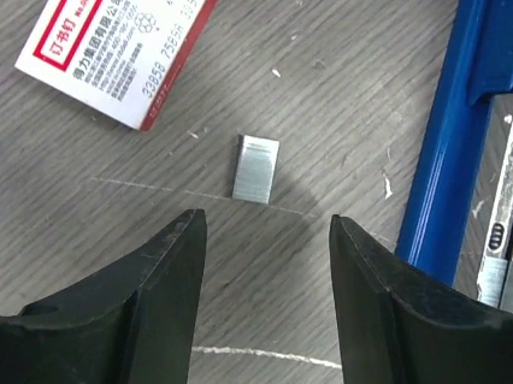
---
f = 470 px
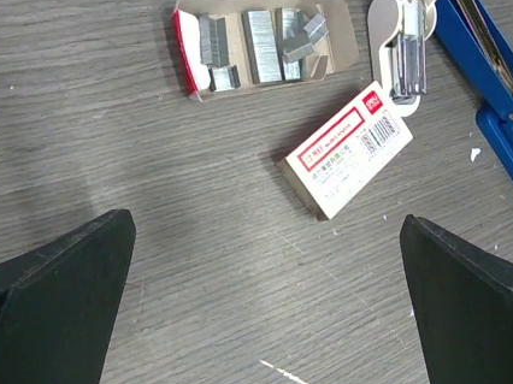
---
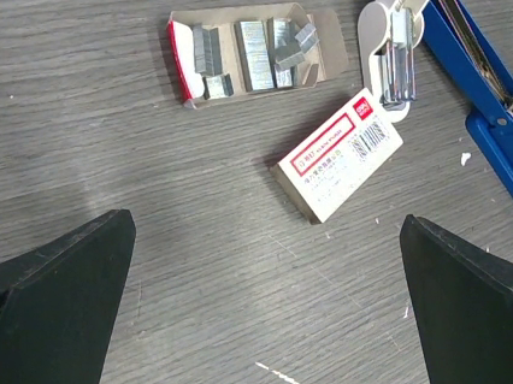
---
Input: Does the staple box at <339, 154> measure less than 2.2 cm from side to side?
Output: No.
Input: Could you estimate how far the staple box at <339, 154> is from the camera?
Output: Somewhere near 24.0 cm.
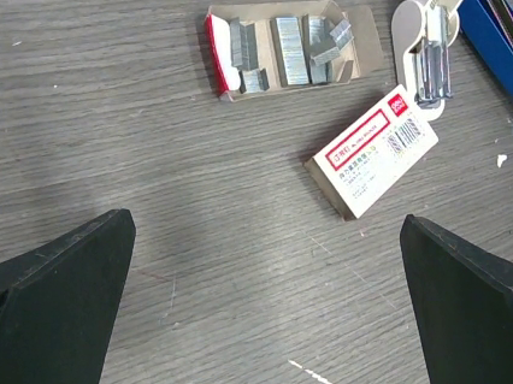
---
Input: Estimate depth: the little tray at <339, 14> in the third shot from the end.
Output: I'd say 24.0 cm.
